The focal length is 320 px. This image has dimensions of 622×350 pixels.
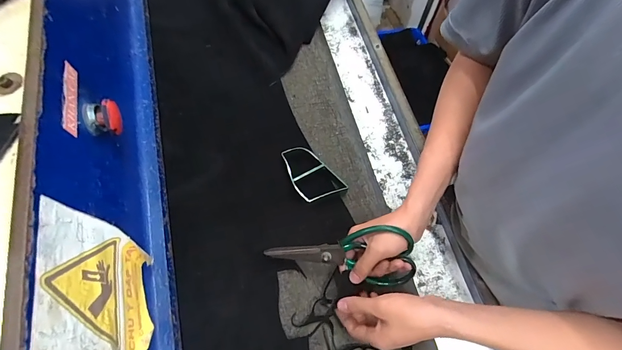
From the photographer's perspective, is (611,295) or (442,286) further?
(442,286)

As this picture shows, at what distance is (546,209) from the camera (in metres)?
0.31

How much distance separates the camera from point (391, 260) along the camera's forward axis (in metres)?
0.43

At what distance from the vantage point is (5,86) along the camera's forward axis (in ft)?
0.91

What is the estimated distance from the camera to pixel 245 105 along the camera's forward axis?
616 millimetres

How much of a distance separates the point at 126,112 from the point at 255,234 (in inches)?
10.48

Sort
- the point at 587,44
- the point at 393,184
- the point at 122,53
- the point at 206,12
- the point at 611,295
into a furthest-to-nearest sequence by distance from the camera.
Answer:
1. the point at 206,12
2. the point at 393,184
3. the point at 122,53
4. the point at 611,295
5. the point at 587,44

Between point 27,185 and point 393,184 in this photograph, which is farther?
point 393,184

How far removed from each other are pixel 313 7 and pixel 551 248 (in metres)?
0.62

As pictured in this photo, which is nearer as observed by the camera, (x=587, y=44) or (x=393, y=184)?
(x=587, y=44)

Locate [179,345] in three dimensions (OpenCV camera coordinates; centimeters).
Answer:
(-15.6, 20.3, 38.4)

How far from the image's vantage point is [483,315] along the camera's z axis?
356 mm

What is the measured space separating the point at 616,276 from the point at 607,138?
120 mm

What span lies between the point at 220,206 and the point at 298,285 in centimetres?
17.9

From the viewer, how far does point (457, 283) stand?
0.54 metres

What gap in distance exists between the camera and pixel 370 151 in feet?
2.06

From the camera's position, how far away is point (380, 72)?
70.0 cm

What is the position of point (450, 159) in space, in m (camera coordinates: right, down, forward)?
(0.185, -0.021, 0.427)

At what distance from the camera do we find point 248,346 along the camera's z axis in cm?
48.3

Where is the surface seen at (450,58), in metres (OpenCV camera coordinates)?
(0.704, -0.589, 1.631)

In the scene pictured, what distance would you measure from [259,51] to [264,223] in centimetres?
35.9

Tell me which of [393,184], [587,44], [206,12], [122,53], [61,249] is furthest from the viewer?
[206,12]

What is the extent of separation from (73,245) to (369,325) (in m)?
0.35
